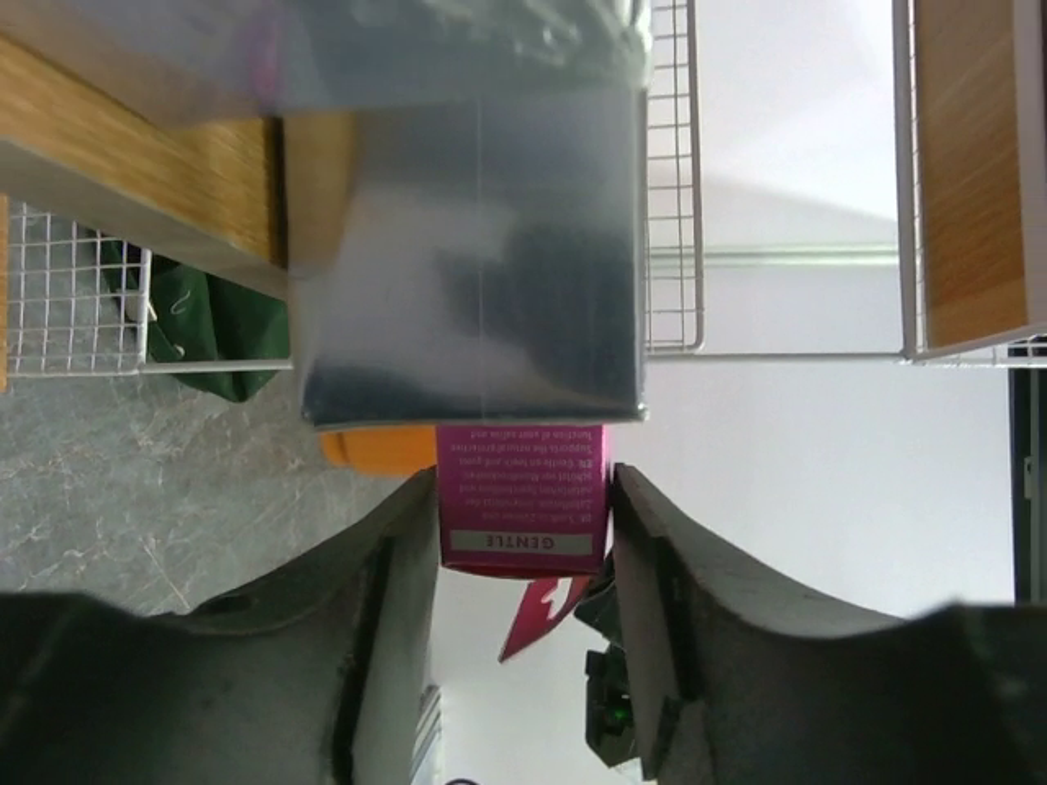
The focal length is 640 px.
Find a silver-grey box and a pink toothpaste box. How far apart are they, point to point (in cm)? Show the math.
Silver-grey box: at (467, 236), depth ~ 6.2 cm
Pink toothpaste box: at (521, 489), depth ~ 11.4 cm
Offset across the image ~ 3.2 cm
Depth offset = 11.4 - 6.2 = 5.2 cm
Straight-line distance = sqrt(offset across the image**2 + depth offset**2) = sqrt(3.2**2 + 5.2**2) = 6.1 cm
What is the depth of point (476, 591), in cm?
108.2
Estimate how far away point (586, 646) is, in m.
1.072
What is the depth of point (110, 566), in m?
0.366
